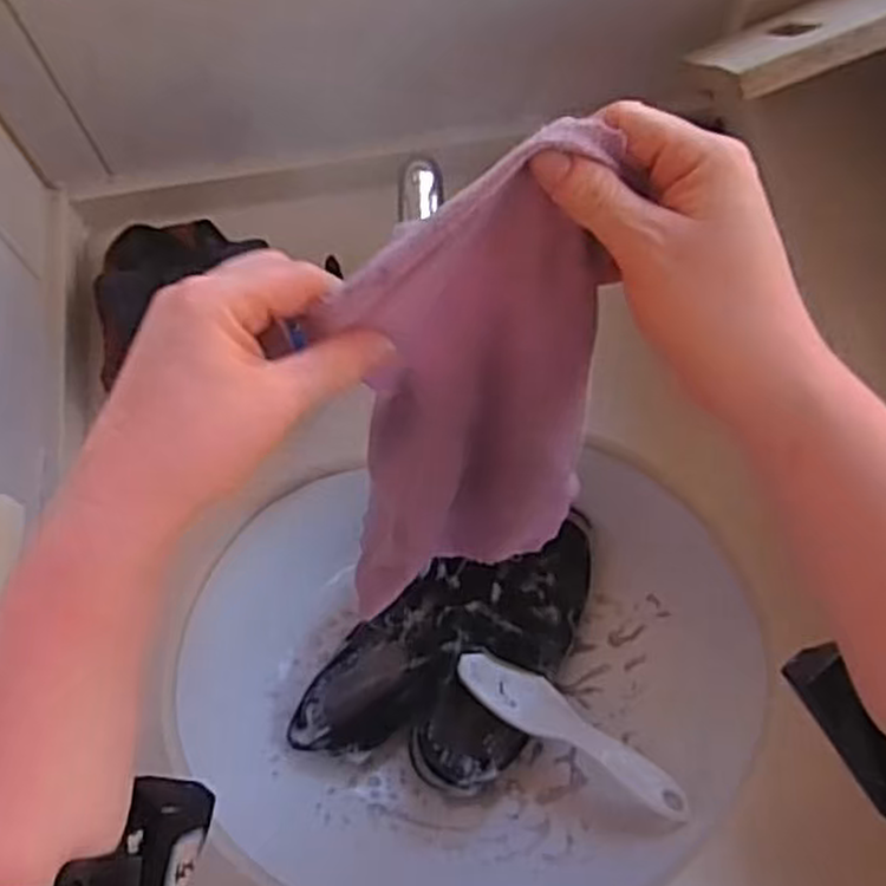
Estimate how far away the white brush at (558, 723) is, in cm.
69.7
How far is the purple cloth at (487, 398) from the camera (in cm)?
44.0
